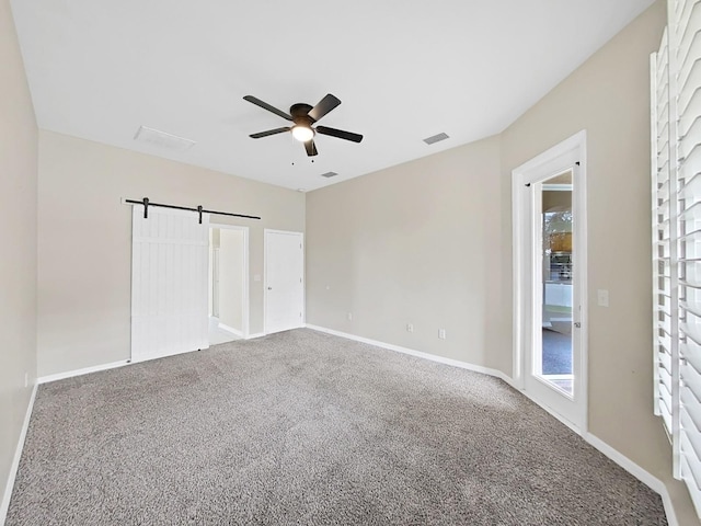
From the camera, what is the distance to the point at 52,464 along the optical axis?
73.7 inches

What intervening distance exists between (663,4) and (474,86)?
111 cm

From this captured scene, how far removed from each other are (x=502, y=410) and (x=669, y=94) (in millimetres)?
2523

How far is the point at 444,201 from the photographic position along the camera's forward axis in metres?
3.82

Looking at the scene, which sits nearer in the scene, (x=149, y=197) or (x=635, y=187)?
(x=635, y=187)

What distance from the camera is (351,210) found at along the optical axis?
5.11 meters

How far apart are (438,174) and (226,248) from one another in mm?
4441

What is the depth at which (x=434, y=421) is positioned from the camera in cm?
239

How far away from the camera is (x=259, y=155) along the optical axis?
3936 millimetres

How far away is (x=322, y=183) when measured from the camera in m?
5.37

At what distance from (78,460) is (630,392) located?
3783 millimetres

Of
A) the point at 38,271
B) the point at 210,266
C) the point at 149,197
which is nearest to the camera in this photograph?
the point at 38,271

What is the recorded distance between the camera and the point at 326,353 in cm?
422

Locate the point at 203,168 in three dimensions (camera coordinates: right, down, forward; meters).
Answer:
(-2.40, -1.54, 4.46)

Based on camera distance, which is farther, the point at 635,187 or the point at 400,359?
the point at 400,359

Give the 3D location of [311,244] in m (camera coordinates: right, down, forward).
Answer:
(-0.84, -0.39, 5.88)

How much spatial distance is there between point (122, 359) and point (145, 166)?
2.71 metres

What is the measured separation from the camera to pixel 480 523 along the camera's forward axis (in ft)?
4.78

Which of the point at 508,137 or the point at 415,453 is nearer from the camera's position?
the point at 415,453

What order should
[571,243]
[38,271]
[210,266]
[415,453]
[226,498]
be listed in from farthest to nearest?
1. [210,266]
2. [38,271]
3. [571,243]
4. [415,453]
5. [226,498]

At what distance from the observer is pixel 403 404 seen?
2.68 m

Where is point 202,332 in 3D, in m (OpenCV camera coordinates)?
(-2.40, 1.13, 4.43)

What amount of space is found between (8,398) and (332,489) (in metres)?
2.10
